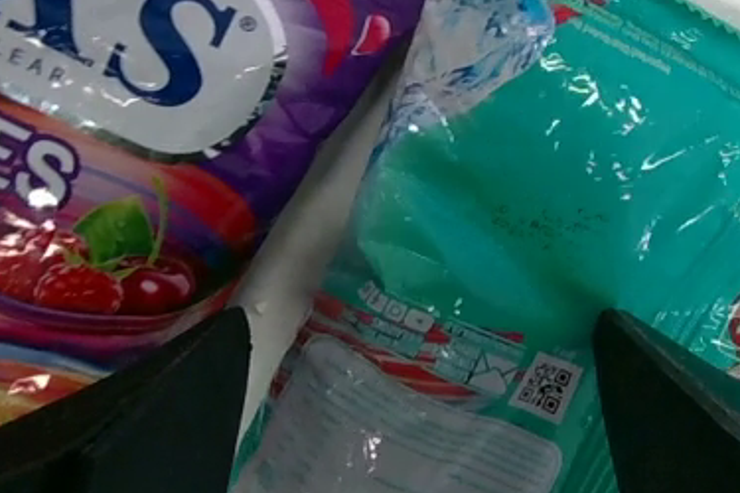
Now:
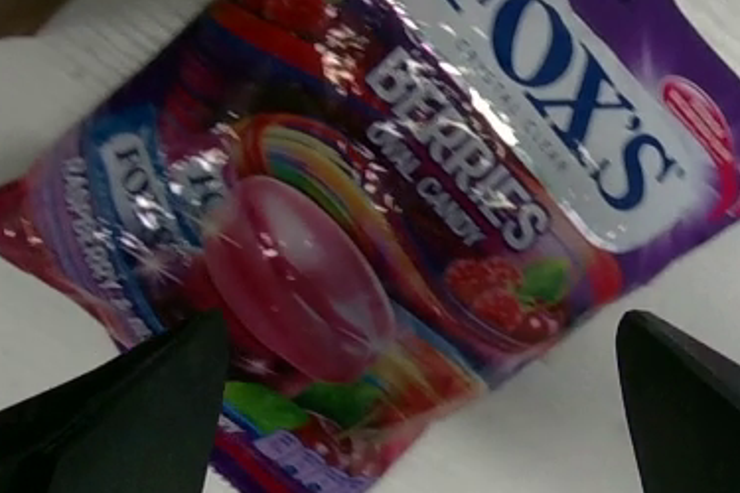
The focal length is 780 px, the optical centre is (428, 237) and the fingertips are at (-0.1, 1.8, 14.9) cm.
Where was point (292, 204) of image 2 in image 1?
out of view
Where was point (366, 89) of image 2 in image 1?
out of view
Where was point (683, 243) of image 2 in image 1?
[310, 115]
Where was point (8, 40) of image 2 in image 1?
out of view
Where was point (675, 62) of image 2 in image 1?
out of view
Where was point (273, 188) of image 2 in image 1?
out of view
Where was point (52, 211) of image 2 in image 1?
out of view
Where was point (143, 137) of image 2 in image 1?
out of view
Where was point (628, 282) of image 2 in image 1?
[249, 191]
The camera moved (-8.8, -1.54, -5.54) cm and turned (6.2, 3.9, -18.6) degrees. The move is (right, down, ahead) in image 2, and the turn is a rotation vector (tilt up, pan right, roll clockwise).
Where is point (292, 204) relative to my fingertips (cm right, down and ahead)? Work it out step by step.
Same point in image 1: out of view, so can't triangulate
Estimated depth ≈ 16.8 cm
Right of the camera = (x − centre x) × depth / focal length = (292 − 428) × 16.8 / 780 = -2.9 cm
Down from the camera = (y − centre y) × depth / focal length = (204 − 237) × 16.8 / 780 = -0.7 cm
From the fingertips = (right, down, depth) − fingertips = (-2.9, -0.7, 16.8) − (-0.1, 1.8, 14.9) = (-2.8, -2.5, 1.9) cm
Between the fingers? no
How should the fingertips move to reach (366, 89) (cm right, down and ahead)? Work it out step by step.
Same point in image 1: out of view, so can't triangulate
Estimated depth ≈ 16.5 cm
Right of the camera = (x − centre x) × depth / focal length = (366 − 428) × 16.5 / 780 = -1.3 cm
Down from the camera = (y − centre y) × depth / focal length = (89 − 237) × 16.5 / 780 = -3.1 cm
From the fingertips = (right, down, depth) − fingertips = (-1.3, -3.1, 16.5) − (-0.1, 1.8, 14.9) = (-1.2, -4.9, 1.6) cm
Between the fingers? no
